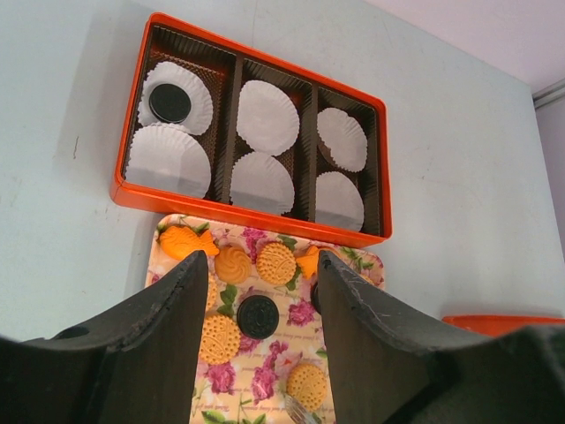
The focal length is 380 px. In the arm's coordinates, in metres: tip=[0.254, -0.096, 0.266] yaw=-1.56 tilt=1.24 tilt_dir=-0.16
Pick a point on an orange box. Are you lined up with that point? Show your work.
Orange box: pixel (246, 64)
Spot straight below the gripper: (147, 305)
Gap right in the picture ≈ 0.083 m
Gap up in the picture ≈ 0.281 m
Picture right, in the arm's axes = (cos(yaw), sin(yaw)) = (cos(-1.56), sin(-1.56)) = (0.011, -1.000)
Picture up, in the arm's axes = (-sin(yaw), cos(yaw)) = (1.000, 0.011)
Move = gap right · picture right + gap up · picture up = 0.083 · (0.011, -1.000) + 0.281 · (1.000, 0.011) = (0.282, -0.080) m
Target = tip + move = (0.254, -0.096) + (0.282, -0.080) = (0.536, -0.176) m
Length of the move = √(0.282² + (-0.080)²) = 0.293 m
Lined up (within 0.02 m)? 0.293 ≥ 0.02, so no
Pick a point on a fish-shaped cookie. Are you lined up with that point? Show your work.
Fish-shaped cookie: pixel (179, 240)
Spot straight below the gripper: (147, 305)
Gap right in the picture ≈ 0.023 m
Gap up in the picture ≈ 0.063 m
Picture right, in the arm's axes = (cos(yaw), sin(yaw)) = (cos(-1.56), sin(-1.56)) = (0.011, -1.000)
Picture up, in the arm's axes = (-sin(yaw), cos(yaw)) = (1.000, 0.011)
Move = gap right · picture right + gap up · picture up = 0.023 · (0.011, -1.000) + 0.063 · (1.000, 0.011) = (0.063, -0.022) m
Target = tip + move = (0.254, -0.096) + (0.063, -0.022) = (0.317, -0.118) m
Length of the move = √(0.063² + (-0.022)²) = 0.067 m
Lined up (within 0.02 m)? 0.067 ≥ 0.02, so no
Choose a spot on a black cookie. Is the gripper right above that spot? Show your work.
Black cookie: pixel (257, 311)
Spot straight below the gripper: (147, 305)
Gap right in the picture ≈ 0.111 m
Gap up in the picture ≈ -0.003 m
Picture right, in the arm's axes = (cos(yaw), sin(yaw)) = (cos(-1.56), sin(-1.56)) = (0.011, -1.000)
Picture up, in the arm's axes = (-sin(yaw), cos(yaw)) = (1.000, 0.011)
Move = gap right · picture right + gap up · picture up = 0.111 · (0.011, -1.000) + (-0.003) · (1.000, 0.011) = (-0.002, -0.111) m
Target = tip + move = (0.254, -0.096) + (-0.002, -0.111) = (0.252, -0.207) m
Length of the move = √((-0.002)² + (-0.111)²) = 0.111 m
Lined up (within 0.02 m)? 0.111 ≥ 0.02, so no
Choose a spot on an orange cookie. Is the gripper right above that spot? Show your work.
Orange cookie: pixel (275, 260)
Spot straight below the gripper: (147, 305)
Gap right in the picture ≈ 0.135 m
Gap up in the picture ≈ 0.054 m
Picture right, in the arm's axes = (cos(yaw), sin(yaw)) = (cos(-1.56), sin(-1.56)) = (0.011, -1.000)
Picture up, in the arm's axes = (-sin(yaw), cos(yaw)) = (1.000, 0.011)
Move = gap right · picture right + gap up · picture up = 0.135 · (0.011, -1.000) + 0.054 · (1.000, 0.011) = (0.055, -0.134) m
Target = tip + move = (0.254, -0.096) + (0.055, -0.134) = (0.309, -0.230) m
Length of the move = √(0.055² + (-0.134)²) = 0.145 m
Lined up (within 0.02 m)? 0.145 ≥ 0.02, so no
